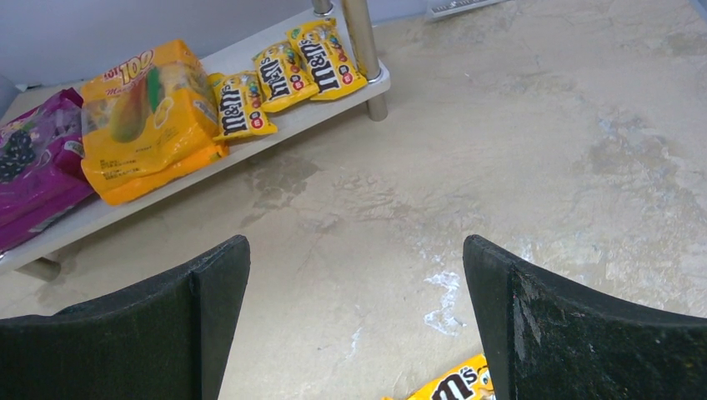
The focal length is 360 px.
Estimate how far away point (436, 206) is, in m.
0.39
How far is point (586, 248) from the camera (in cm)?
33.4
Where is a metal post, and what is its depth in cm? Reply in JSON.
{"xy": [357, 16], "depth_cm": 34.4}
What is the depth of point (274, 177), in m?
0.45
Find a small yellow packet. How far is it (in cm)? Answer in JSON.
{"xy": [315, 39], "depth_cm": 42.7}
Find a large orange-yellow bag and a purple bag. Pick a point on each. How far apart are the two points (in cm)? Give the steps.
Large orange-yellow bag: pixel (151, 128), depth ≈ 37.5 cm
Purple bag: pixel (45, 187), depth ≈ 34.7 cm
Gap across the image ≈ 10.7 cm
Depth gap = 37.5 - 34.7 = 2.8 cm
Total distance = √(gap across the image² + depth gap²) = √(10.7² + 2.8²) = 11.1 cm
